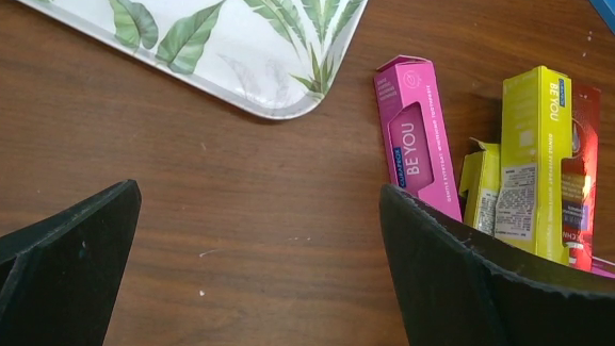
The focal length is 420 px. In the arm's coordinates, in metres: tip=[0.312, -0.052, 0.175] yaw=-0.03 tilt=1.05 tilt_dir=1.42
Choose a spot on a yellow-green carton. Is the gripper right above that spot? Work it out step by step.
Yellow-green carton: pixel (537, 96)
Where the gripper would land: (220, 198)
Error right in the image ≈ 0.220 m
Error up in the image ≈ 0.073 m
Image right, in the arm's axes = (cos(yaw), sin(yaw)) = (cos(-0.03), sin(-0.03)) = (1.000, -0.030)
Image up, in the arm's axes = (-sin(yaw), cos(yaw)) = (0.030, 1.000)
Move = error right · image right + error up · image up = 0.220 · (1.000, -0.030) + 0.073 · (0.030, 1.000) = (0.222, 0.066) m
Target = tip + move = (0.312, -0.052) + (0.222, 0.066) = (0.534, 0.014) m
Length of the move = √(0.222² + 0.066²) = 0.232 m
Lined up (within 0.02 m)? 0.232 ≥ 0.02, so no
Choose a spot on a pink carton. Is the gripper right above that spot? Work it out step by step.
Pink carton: pixel (413, 122)
Where the gripper would land: (220, 198)
Error right in the image ≈ 0.141 m
Error up in the image ≈ 0.057 m
Image right, in the arm's axes = (cos(yaw), sin(yaw)) = (cos(-0.03), sin(-0.03)) = (1.000, -0.030)
Image up, in the arm's axes = (-sin(yaw), cos(yaw)) = (0.030, 1.000)
Move = error right · image right + error up · image up = 0.141 · (1.000, -0.030) + 0.057 · (0.030, 1.000) = (0.143, 0.053) m
Target = tip + move = (0.312, -0.052) + (0.143, 0.053) = (0.455, 0.001) m
Length of the move = √(0.143² + 0.053²) = 0.153 m
Lined up (within 0.02 m)? 0.153 ≥ 0.02, so no
